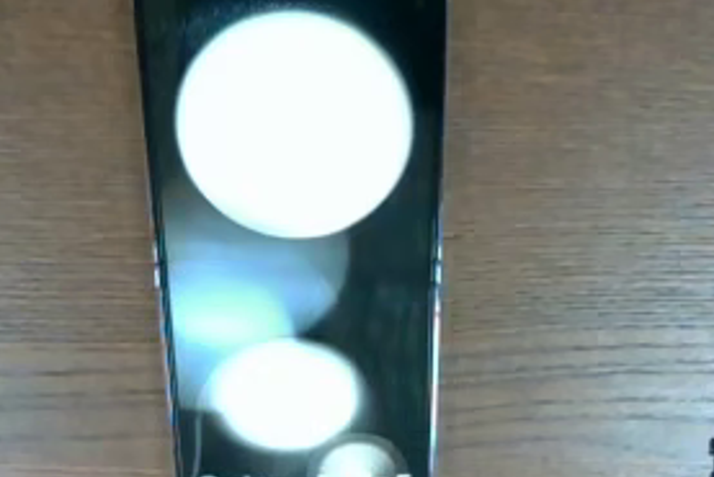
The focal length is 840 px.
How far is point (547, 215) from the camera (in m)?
0.214
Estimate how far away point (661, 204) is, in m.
0.213
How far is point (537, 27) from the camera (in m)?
0.200
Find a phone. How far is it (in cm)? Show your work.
Location: (289, 9)
Edge pixels: (153, 223), (439, 223)
Apparent size = 439 - 153 = 286 px
Physical size ≈ 7.1 cm
Depth = focal length × physical size / apparent size = 840 × 7.1 / 286 = 20.9 cm
